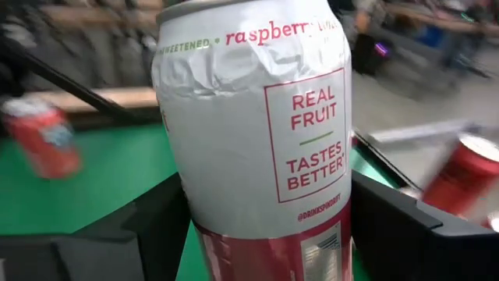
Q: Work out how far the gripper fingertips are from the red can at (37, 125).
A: 0.399 meters.
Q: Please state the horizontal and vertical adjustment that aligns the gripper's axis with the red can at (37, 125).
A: Left: 0.312 meters, down: 0.051 meters.
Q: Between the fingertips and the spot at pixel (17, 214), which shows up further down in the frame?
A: The spot at pixel (17, 214).
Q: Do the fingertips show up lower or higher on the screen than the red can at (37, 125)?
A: Lower.
